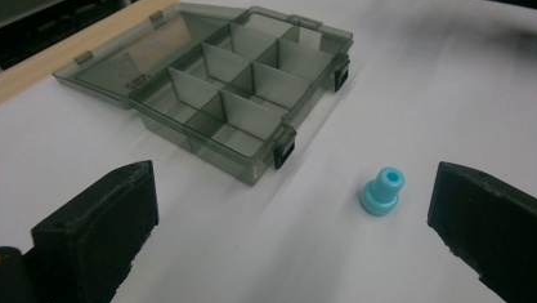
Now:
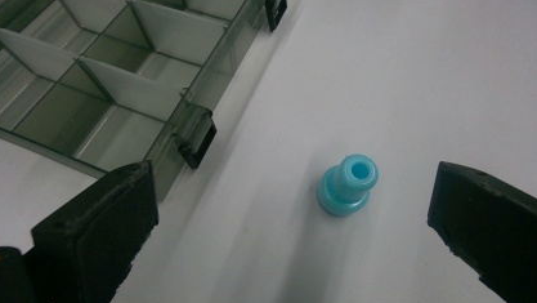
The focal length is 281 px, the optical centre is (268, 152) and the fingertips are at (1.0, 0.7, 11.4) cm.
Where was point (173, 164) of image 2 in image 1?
[263, 163]
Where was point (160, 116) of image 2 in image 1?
[258, 135]
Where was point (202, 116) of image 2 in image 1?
[291, 134]
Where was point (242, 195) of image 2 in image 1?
[308, 191]
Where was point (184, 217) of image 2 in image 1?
[267, 199]
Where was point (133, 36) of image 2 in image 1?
[246, 84]
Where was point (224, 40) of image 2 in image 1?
[309, 91]
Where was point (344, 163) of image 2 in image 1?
[383, 171]
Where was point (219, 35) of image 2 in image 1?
[306, 88]
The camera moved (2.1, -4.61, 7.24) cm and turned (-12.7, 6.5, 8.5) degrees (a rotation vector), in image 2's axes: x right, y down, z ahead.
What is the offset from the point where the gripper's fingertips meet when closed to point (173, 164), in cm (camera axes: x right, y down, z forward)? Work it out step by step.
Match in image 1: (263, 163)
Lens distortion: small
Without the rotation = (263, 163) rotated by (12.7, -6.5, -8.5) degrees = (228, 103)
Parallax in y = 103 - 164 = -61 px
Pixels from centre = 103 - 152 = -49 px
Depth = (focal length · move down - pixels from centre · move ahead) / parallax = (281 · (-4.61) - (-49) · 7.24) / (-61) = (-1295.41 - (-354.76)) / (-61) = -940.65 / (-61) = 15.4 cm
Right of the camera = (x - centre x) · depth / focal length = (173 - 268) · 15.4 / 281 = -5.2 cm
Down from the camera = (y - centre y) · depth / focal length = (164 - 152) · 15.4 / 281 = 0.7 cm
Offset = (right, down, depth) - fingertips = (-5.2, 0.7, 15.4) - (1.0, 0.7, 11.4) = (-6.2, 0.0, 4.0) cm
Would the fingertips close on that exact spot? no
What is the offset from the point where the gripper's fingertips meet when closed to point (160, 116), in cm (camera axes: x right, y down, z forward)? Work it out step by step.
Match in image 1: (258, 135)
Lens distortion: small
Without the rotation = (258, 135) rotated by (12.7, -6.5, -8.5) degrees = (217, 74)
Parallax in x = 217 - 160 = 57 px
Pixels from centre = 217 - 268 = -51 px
Depth = (focal length · move right - pixels from centre · move ahead) / parallax = (281 · 2.1 - (-51) · 7.24) / 57 = (590.1 - (-369.24)) / 57 = 959.34 / 57 = 16.8 cm
Right of the camera = (x - centre x) · depth / focal length = (160 - 268) · 16.8 / 281 = -6.5 cm
Down from the camera = (y - centre y) · depth / focal length = (116 - 152) · 16.8 / 281 = -2.2 cm
Offset = (right, down, depth) - fingertips = (-6.5, -2.2, 16.8) - (1.0, 0.7, 11.4) = (-7.5, -2.9, 5.4) cm
Would the fingertips close on that exact spot? no
